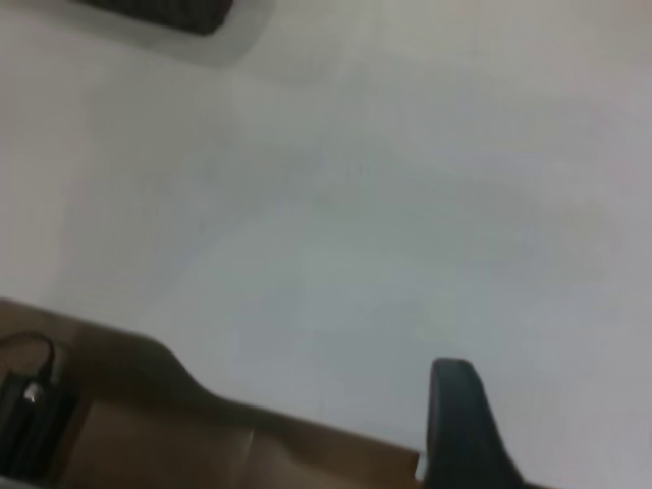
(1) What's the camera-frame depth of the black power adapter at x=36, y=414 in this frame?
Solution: 1231 mm
